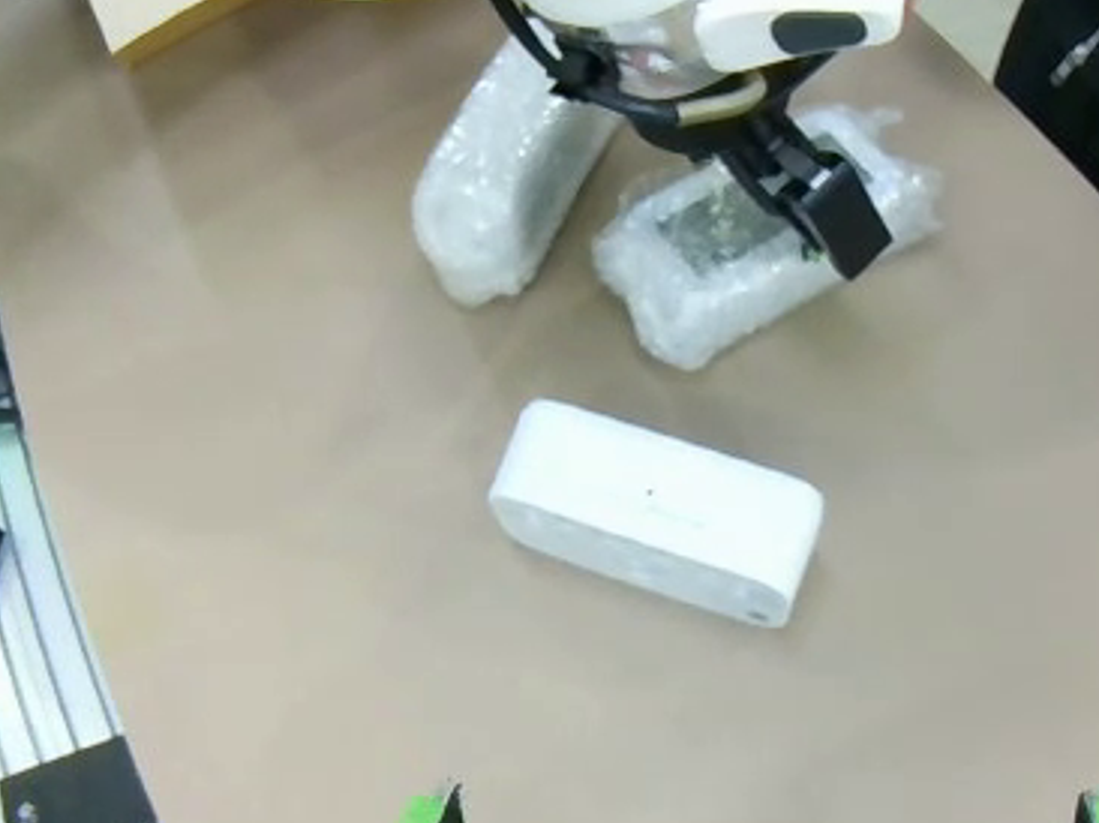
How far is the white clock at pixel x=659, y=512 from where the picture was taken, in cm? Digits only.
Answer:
43.4
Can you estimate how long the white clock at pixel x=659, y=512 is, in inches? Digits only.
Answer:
5.3
